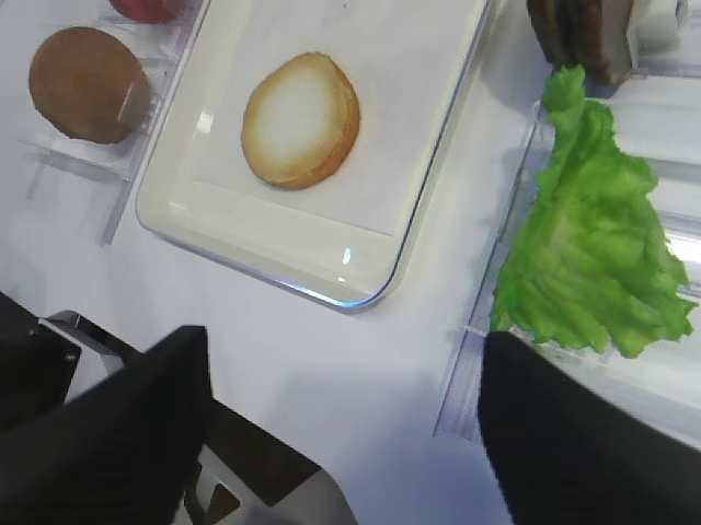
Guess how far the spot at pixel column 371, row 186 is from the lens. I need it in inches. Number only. 13.5
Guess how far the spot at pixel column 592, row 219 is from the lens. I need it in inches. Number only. 7.7
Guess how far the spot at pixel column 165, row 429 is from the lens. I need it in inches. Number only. 3.8
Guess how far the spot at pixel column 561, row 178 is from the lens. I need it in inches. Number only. 8.2
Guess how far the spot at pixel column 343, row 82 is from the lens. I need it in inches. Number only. 14.0
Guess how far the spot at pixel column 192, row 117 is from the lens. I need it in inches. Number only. 17.6
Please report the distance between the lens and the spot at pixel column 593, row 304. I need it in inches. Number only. 8.7
